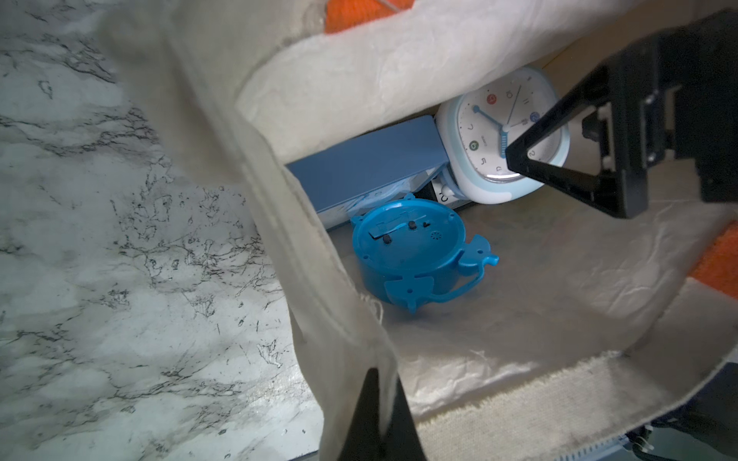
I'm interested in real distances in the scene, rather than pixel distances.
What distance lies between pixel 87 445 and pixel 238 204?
22.5cm

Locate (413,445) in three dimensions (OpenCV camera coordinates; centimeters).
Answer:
(0.9, 4.7, 6.2)

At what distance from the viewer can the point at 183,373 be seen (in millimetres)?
240

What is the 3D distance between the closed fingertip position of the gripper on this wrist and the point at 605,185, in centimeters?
12.8

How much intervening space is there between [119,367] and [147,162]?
174mm

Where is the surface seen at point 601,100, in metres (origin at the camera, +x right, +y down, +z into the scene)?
(0.097, -0.055, 0.112)

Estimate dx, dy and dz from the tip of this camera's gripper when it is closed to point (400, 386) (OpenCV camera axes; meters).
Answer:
(0.007, -0.006, -0.015)

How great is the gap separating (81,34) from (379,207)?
307mm

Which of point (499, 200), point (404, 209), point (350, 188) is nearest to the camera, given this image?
point (350, 188)

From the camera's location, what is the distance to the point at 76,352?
0.219 metres

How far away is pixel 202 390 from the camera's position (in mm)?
243

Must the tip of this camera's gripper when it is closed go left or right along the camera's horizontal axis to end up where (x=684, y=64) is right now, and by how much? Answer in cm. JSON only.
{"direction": "right", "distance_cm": 11.5}

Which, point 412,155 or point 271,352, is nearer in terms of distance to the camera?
point 412,155

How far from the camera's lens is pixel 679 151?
107 mm

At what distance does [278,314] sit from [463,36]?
26.0cm

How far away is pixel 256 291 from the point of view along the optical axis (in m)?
0.261

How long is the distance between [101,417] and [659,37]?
42.5 cm

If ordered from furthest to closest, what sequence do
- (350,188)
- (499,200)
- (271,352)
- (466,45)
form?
1. (271,352)
2. (499,200)
3. (350,188)
4. (466,45)

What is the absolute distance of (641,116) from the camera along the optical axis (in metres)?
0.100

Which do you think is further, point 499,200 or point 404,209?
point 404,209

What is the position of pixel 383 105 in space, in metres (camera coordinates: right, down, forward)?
(0.003, -0.060, 0.127)

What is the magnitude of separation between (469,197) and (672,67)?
131mm

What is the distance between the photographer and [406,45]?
0.341 ft

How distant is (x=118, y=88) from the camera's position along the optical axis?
0.239m

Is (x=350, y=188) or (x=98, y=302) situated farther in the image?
(x=98, y=302)

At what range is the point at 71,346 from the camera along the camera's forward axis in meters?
0.219

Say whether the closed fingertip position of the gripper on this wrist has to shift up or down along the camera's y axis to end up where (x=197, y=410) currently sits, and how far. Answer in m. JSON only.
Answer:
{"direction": "down", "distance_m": 0.103}
